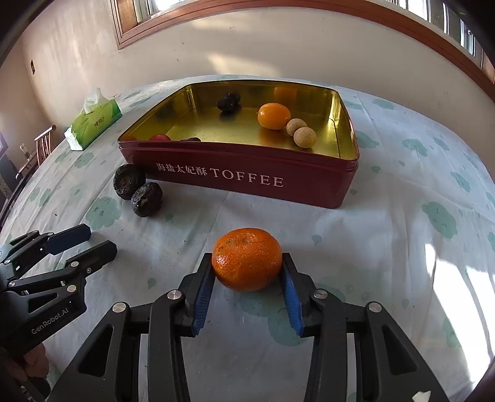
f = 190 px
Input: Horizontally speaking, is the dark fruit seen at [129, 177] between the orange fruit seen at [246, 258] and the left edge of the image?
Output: Yes.
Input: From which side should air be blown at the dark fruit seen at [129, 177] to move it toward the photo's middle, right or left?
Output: Left.
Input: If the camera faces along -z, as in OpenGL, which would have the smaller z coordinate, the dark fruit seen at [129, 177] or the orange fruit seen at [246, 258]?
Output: The dark fruit.
